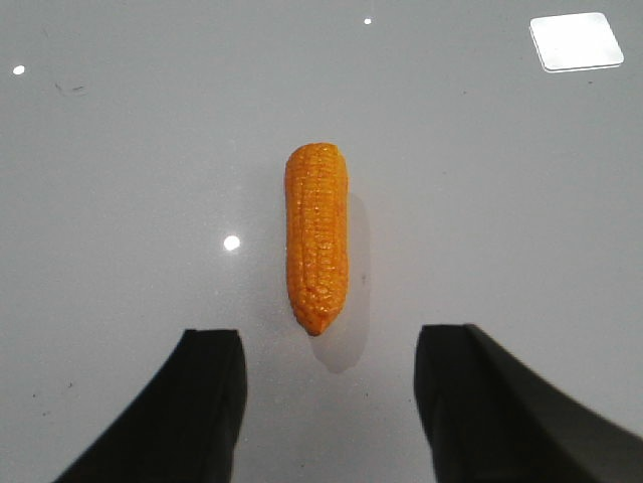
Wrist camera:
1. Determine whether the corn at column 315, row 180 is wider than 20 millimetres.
yes
